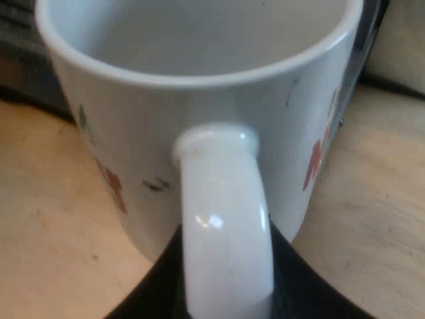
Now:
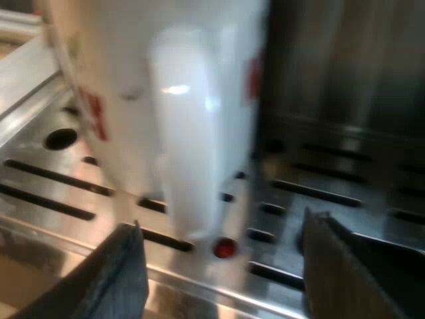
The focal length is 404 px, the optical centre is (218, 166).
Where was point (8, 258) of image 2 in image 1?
out of view
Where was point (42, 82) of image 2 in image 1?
out of view
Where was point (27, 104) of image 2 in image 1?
out of view
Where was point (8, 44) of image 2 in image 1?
out of view
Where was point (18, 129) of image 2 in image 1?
out of view
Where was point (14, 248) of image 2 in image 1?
out of view
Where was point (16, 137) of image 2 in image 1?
out of view
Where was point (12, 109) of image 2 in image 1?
out of view
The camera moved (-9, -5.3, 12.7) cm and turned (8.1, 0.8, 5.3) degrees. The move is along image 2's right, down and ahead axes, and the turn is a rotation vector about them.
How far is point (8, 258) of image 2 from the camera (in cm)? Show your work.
In image 1: out of view, so can't triangulate
Depth by eye ≈ 17.4 cm
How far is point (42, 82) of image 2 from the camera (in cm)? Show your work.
In image 1: out of view, so can't triangulate
Depth by eye ≈ 28.1 cm
